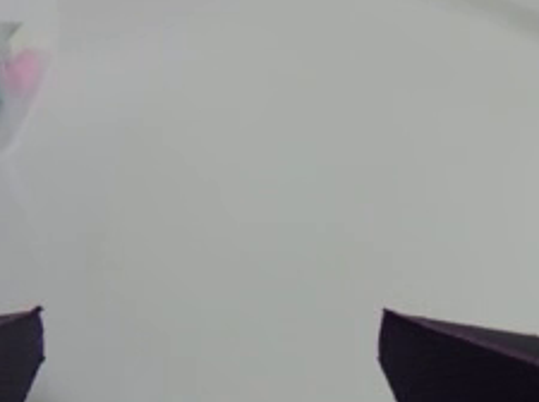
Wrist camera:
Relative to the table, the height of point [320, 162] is 0 millimetres.
